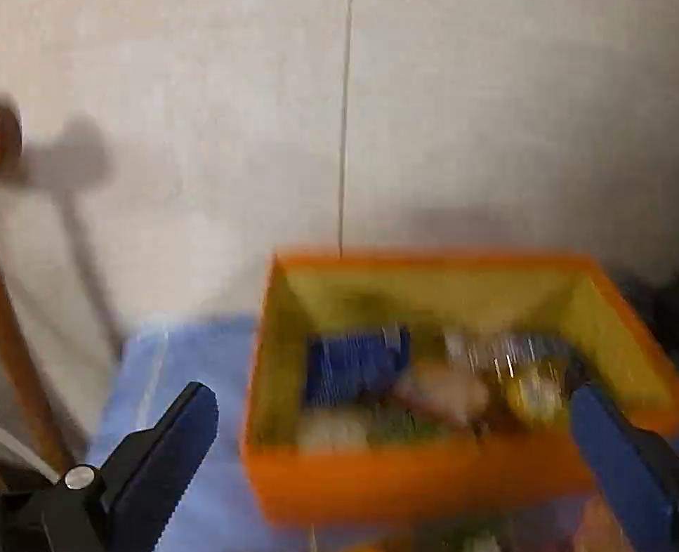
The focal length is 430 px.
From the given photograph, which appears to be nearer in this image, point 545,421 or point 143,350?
point 545,421

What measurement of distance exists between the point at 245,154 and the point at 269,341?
0.562 feet

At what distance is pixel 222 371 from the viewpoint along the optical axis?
0.433 metres

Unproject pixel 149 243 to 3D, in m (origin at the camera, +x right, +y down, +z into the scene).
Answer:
(-0.208, -0.034, 0.438)

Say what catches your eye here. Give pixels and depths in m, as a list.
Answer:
- blue cloth-covered table (168, 366): 0.436 m

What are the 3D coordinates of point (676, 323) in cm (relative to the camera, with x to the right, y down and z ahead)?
(40.3, 6.1, 40.5)

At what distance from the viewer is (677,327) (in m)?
0.409

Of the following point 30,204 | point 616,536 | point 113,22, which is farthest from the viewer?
point 30,204

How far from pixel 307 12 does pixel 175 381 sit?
14.59 inches

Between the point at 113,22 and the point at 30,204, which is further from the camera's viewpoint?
the point at 30,204

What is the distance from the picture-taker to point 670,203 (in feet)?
1.339

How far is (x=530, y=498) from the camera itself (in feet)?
0.975

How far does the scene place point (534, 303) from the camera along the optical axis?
442mm

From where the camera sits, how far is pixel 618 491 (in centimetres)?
7.0

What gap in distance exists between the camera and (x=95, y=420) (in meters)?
0.641

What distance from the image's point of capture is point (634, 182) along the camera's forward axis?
39.5 cm

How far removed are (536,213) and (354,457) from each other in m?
0.321

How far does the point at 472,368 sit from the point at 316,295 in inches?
6.60
